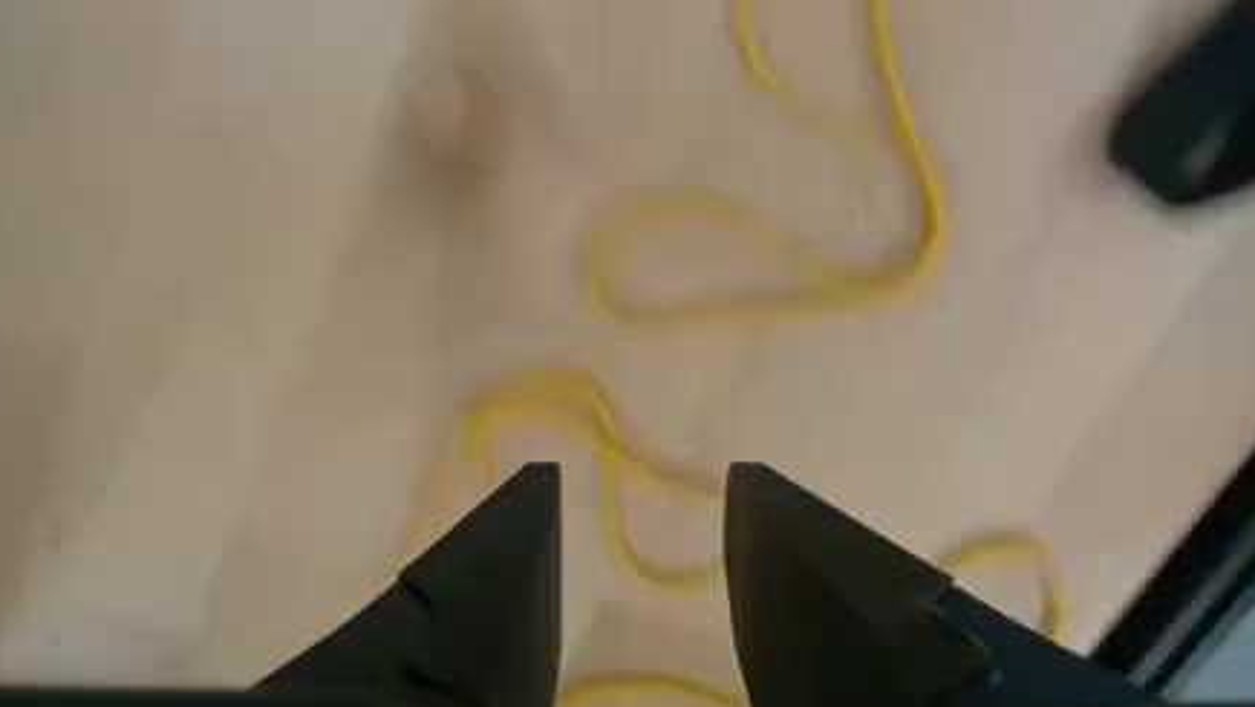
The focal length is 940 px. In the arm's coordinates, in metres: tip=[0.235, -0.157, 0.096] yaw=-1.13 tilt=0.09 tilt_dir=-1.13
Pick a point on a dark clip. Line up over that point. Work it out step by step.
Dark clip: pixel (1244, 82)
Spot straight below the gripper: (556, 269)
Offset right in the picture ≈ 0.137 m
Offset up in the picture ≈ 0.040 m
Picture right, in the arm's axes = (cos(yaw), sin(yaw)) = (cos(-1.13), sin(-1.13)) = (0.427, -0.904)
Picture up, in the arm's axes = (-sin(yaw), cos(yaw)) = (0.904, 0.427)
Move = offset right × picture right + offset up × picture up = 0.137 × (0.427, -0.904) + 0.040 × (0.904, 0.427) = (0.095, -0.107) m
New position = tip + move = (0.235, -0.157) + (0.095, -0.107) = (0.330, -0.264) m
Length of the move = √(0.095² + (-0.107)²) = 0.143 m
Lined up before the move (within 0.02 m)? 0.143 ≥ 0.02, so no
